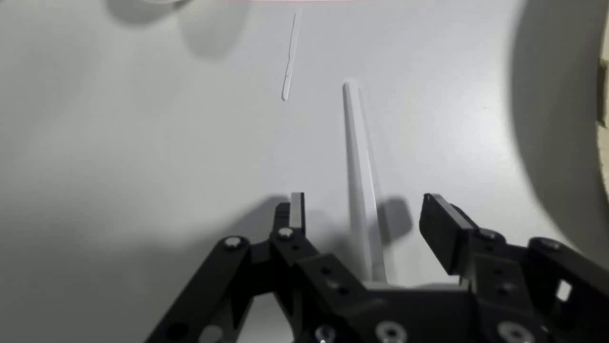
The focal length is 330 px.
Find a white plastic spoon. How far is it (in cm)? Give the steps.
Location: (358, 147)
Endpoints: (349, 183), (372, 180)
Size in the image = √((372 - 349)² + (183 - 180)²) = 23 px
Physical size ≈ 1.2 cm
Distance from the camera = focal length × physical size / size in the image = 330 × 1.2 / 23 = 17.2 cm
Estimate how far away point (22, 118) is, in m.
0.163
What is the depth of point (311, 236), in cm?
17.1
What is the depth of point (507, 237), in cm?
17.7
